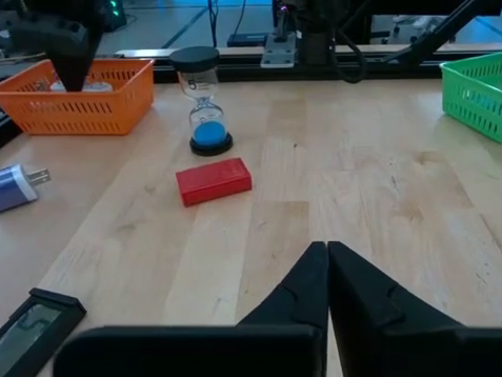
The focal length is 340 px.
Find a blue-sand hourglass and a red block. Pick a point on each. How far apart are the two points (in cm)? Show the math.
Blue-sand hourglass: pixel (202, 100), depth ≈ 33.3 cm
Red block: pixel (214, 181), depth ≈ 29.6 cm
Offset across the image ≈ 8.3 cm
Depth offset = 33.3 − 29.6 = 3.7 cm
Total distance = √(offset across the image² + depth offset²) = √(8.3² + 3.7²) = 9.1 cm
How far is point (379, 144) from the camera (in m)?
0.365
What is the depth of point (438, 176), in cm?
32.0
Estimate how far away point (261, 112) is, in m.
0.433
